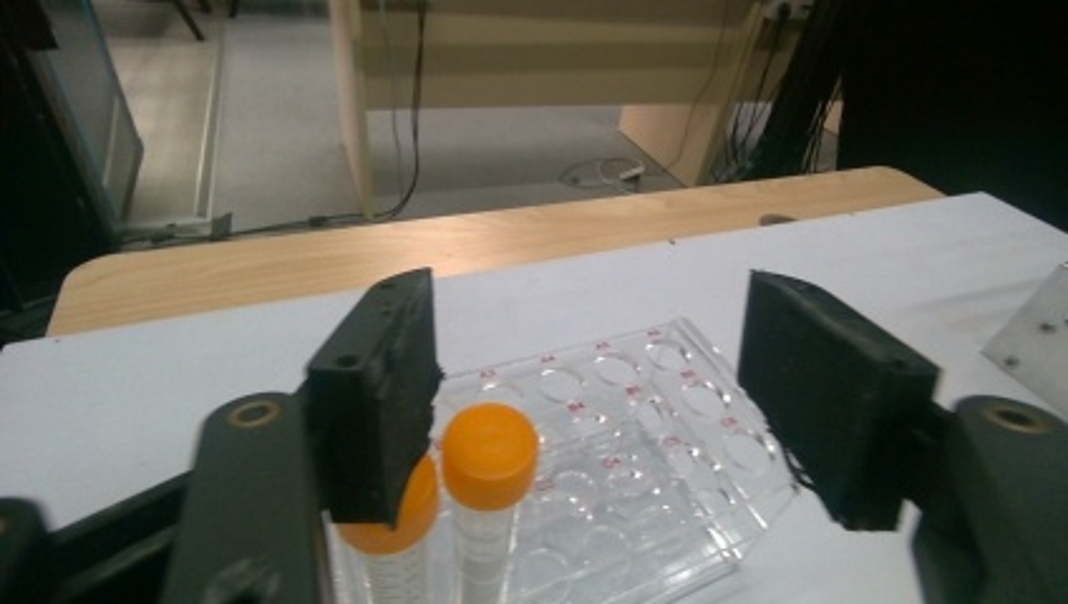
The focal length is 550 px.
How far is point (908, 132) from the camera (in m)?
1.226
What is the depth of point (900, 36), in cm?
121.1
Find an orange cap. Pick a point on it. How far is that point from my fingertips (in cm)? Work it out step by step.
Where the fingertips would meet: pixel (581, 311), depth ≈ 11.2 cm
Orange cap: pixel (492, 436), depth ≈ 11.6 cm
Ahead = object depth − fingertip depth = 11.6 − 11.2 = 0.4 cm
Right of the fingertips ≈ -1.8 cm
Down from the fingertips ≈ 2.7 cm
Straight-line distance = √(ahead² + right² + down²) = √(0.4² + (-1.8)² + 2.7²) = 3.3 cm
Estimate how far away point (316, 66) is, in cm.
259.5
